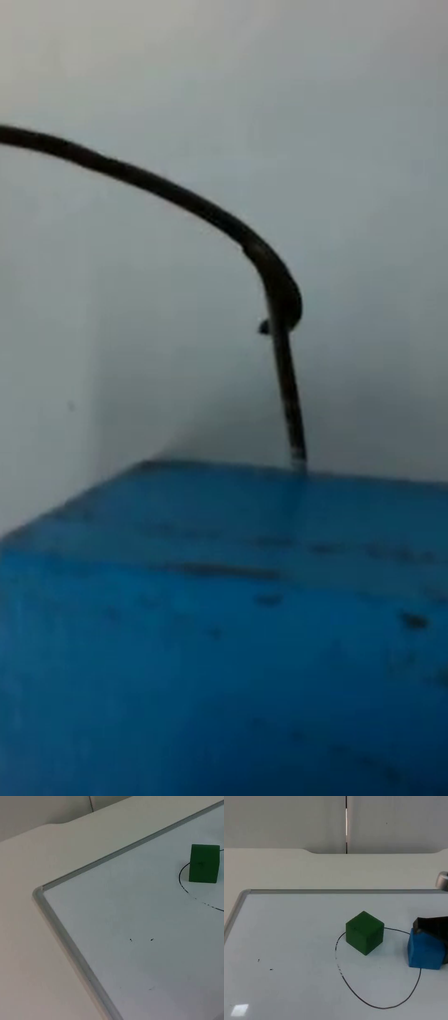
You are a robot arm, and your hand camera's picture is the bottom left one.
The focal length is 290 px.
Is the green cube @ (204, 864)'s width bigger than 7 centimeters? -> Nope.
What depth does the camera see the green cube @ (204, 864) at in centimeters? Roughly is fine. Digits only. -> 50
